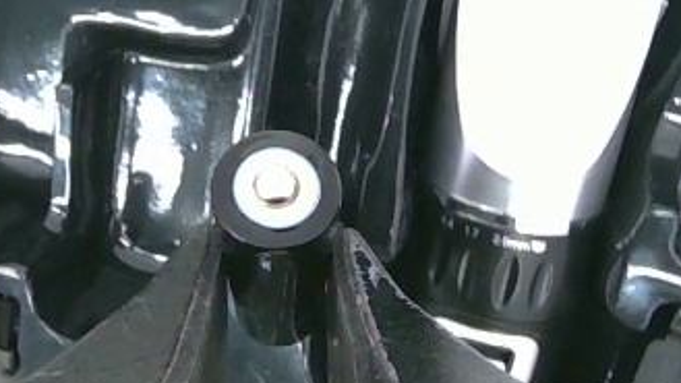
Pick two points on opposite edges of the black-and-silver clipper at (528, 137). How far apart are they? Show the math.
Actual span ≈ 3.5 cm
Opposite edges: (438, 111), (613, 163)
Span in the image = √((613 - 438)² + (163 - 111)²) = 183 px
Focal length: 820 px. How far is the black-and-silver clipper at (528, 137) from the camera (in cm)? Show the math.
Depth = focal length × actual span / span in the image = 820 × 3.5 / 183 = 15.7 cm
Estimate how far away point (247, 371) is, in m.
0.180
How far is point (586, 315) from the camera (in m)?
0.166
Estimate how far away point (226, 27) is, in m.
0.199
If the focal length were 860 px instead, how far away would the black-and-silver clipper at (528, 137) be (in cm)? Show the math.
Depth = focal length × actual span / span in the image = 860 × 3.5 / 183 = 16.4 cm
